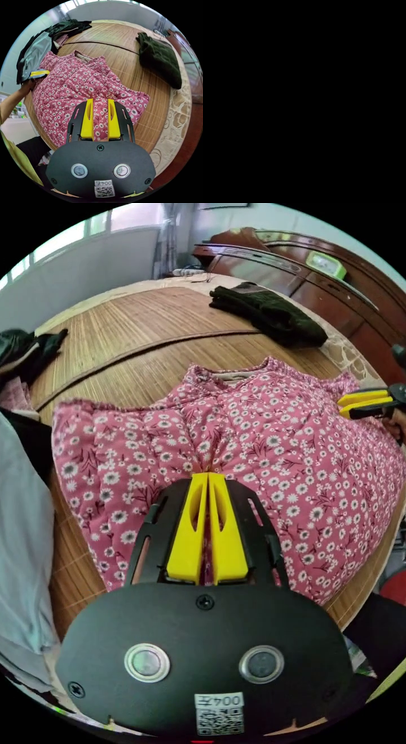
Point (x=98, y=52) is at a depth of 246 millimetres.
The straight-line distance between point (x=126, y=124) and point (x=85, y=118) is 57 millimetres.
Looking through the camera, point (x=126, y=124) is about 72 millimetres away.
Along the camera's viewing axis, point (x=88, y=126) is 70 millimetres out.
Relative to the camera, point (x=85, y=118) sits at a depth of 80 millimetres.
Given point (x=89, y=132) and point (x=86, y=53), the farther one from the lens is point (x=86, y=53).
